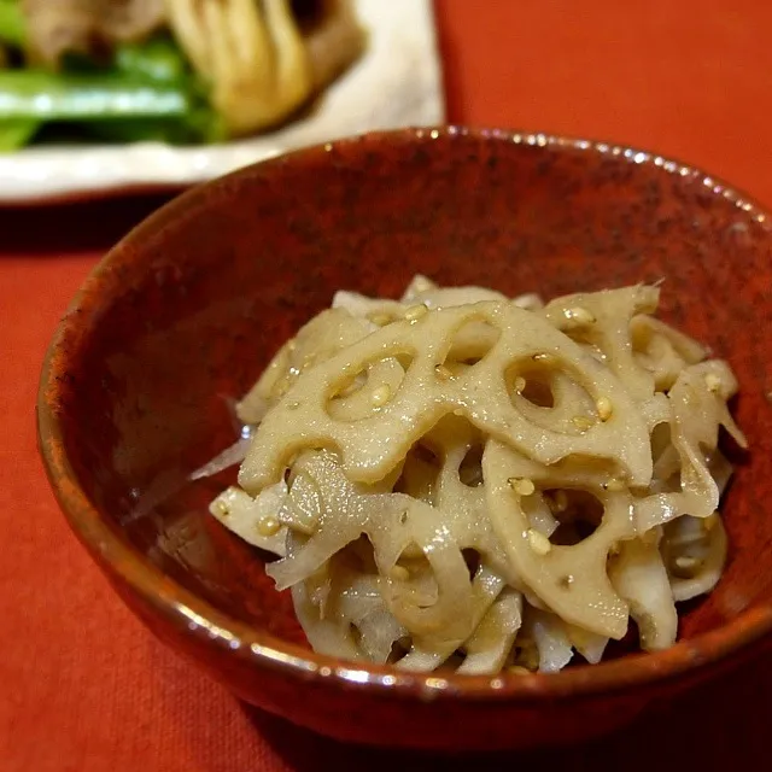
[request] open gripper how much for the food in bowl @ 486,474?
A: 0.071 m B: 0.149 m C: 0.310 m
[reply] A
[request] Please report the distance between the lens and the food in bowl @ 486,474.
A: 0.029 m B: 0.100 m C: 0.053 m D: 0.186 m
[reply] D
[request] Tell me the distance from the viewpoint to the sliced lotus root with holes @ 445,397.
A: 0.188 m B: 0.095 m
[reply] A
